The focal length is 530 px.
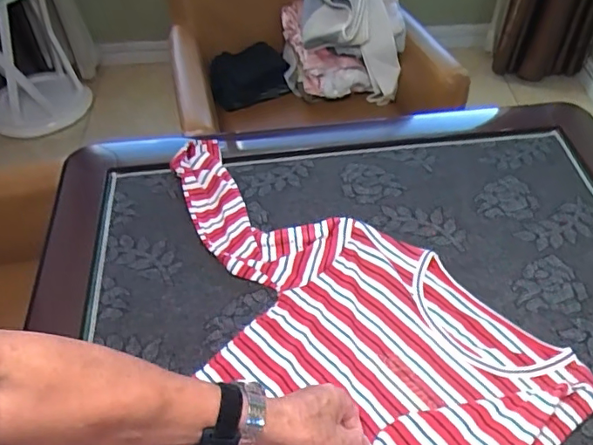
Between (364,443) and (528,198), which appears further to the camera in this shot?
(528,198)

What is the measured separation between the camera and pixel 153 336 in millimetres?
698

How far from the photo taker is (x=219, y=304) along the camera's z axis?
72.6 cm

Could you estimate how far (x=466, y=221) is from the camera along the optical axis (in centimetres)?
81.2

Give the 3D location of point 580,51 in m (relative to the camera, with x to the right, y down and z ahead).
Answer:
(1.231, -0.743, 2.233)

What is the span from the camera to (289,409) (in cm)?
50.3

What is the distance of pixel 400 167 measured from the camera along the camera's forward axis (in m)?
0.89

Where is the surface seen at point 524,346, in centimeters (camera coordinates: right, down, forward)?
(29.3, 16.0, 66.3)

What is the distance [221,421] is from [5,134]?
6.739 ft

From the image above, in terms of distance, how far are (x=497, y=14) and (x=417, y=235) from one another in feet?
6.34

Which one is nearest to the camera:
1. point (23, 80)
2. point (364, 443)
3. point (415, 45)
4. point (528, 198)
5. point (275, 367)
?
point (364, 443)

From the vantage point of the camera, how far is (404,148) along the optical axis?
0.92 metres

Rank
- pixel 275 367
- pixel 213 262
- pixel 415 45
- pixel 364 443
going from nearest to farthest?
pixel 364 443 < pixel 275 367 < pixel 213 262 < pixel 415 45

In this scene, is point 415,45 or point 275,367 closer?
point 275,367

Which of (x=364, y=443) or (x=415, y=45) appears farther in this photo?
(x=415, y=45)

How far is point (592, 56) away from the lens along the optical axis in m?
2.25

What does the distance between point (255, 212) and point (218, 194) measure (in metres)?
0.07

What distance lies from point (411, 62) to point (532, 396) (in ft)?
3.35

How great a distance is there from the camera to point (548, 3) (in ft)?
6.95

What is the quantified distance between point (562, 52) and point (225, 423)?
2344 mm

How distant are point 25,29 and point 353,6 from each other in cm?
145.1

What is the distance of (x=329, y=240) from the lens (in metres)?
0.78

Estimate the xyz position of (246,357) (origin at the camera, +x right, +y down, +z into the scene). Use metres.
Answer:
(-0.064, 0.173, 0.675)
